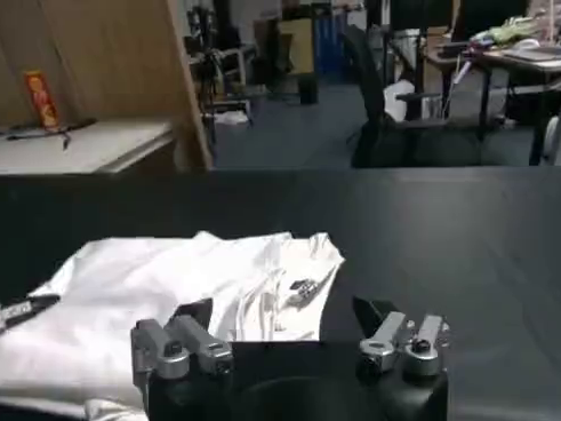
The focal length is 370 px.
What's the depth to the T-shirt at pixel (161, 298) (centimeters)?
Roughly 34.9 centimeters
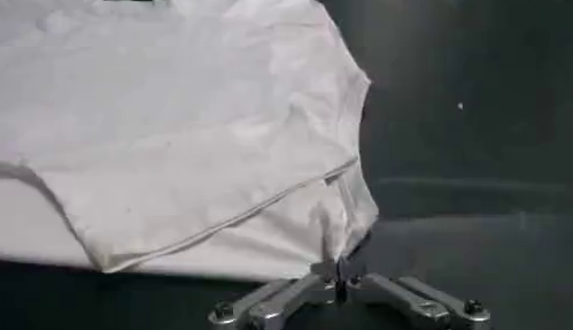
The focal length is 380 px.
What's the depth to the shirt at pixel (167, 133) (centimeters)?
Roughly 30.4 centimeters
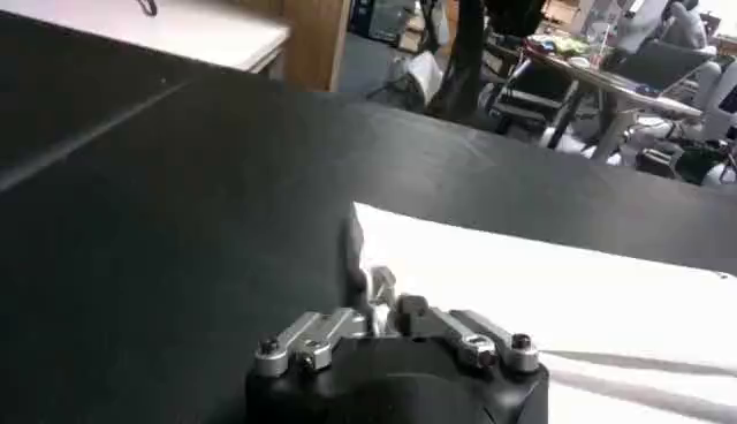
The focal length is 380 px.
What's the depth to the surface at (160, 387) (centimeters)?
Roughly 15.4 centimeters
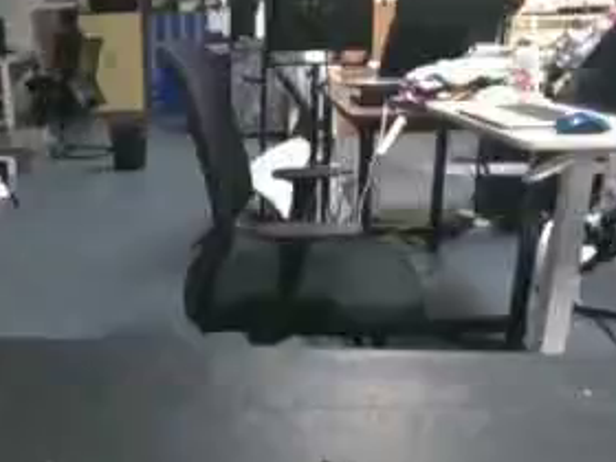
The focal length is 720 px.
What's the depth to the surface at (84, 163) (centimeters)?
Roughly 553.4 centimeters
